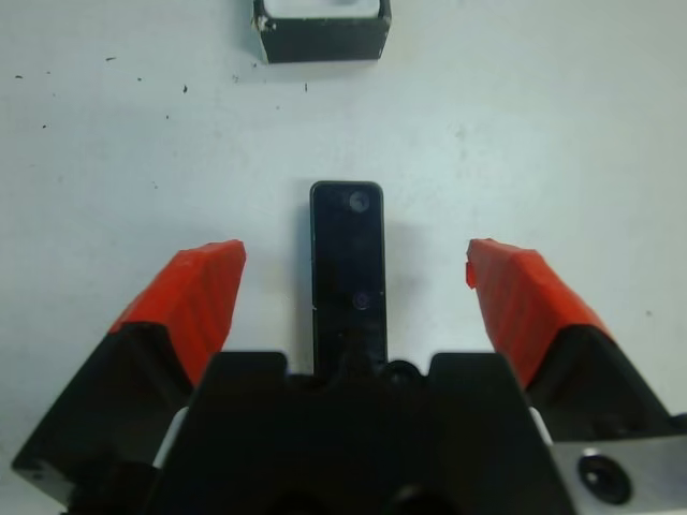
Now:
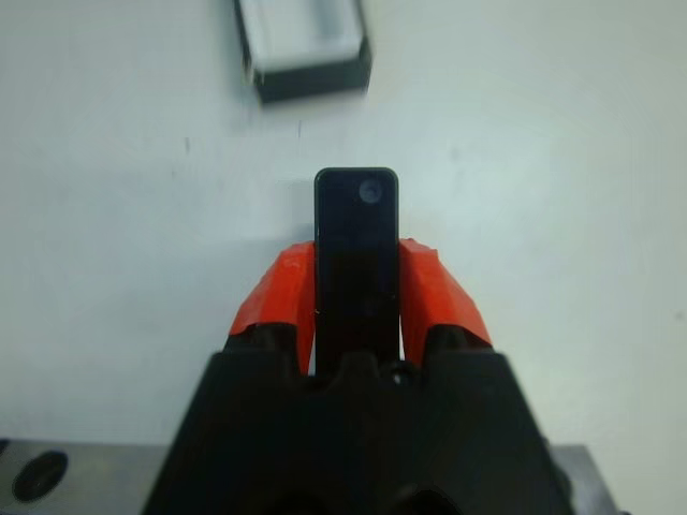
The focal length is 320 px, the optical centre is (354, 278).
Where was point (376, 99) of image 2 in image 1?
[387, 65]
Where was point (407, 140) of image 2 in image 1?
[415, 113]
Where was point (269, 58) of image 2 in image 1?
[282, 6]
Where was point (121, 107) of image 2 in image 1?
[113, 44]
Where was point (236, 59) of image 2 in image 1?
[244, 7]
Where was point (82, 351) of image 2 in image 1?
[61, 303]
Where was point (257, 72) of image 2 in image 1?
[265, 20]
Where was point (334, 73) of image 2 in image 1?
[347, 31]
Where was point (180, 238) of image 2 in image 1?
[171, 193]
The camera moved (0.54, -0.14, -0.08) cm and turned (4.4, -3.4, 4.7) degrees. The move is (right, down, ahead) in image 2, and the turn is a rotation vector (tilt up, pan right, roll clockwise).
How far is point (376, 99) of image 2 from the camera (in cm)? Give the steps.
Match in image 1: (387, 65)
Lens distortion: small
Corrected for the turn = (387, 65) rotated by (-4.4, 3.4, -4.7) degrees = (388, 95)
Parallax in x = 388 − 376 = 12 px
Pixels from centre = 388 − 354 = 34 px
Depth = (focal length × move right − pixels from centre × move ahead) / parallax = (320 × 0.54 − 34 × (-0.08)) / 12 = (172.8 − (-2.72)) / 12 = 175.52 / 12 = 14.6 cm
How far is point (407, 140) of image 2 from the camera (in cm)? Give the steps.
Match in image 1: (415, 113)
Lens distortion: small
Corrected for the turn = (415, 113) rotated by (-4.4, 3.4, -4.7) degrees = (420, 136)
Parallax in x = 420 − 407 = 13 px
Pixels from centre = 420 − 354 = 66 px
Depth = (focal length × move right − pixels from centre × move ahead) / parallax = (320 × 0.54 − 66 × (-0.08)) / 13 = (172.8 − (-5.28)) / 13 = 178.08 / 13 = 13.7 cm
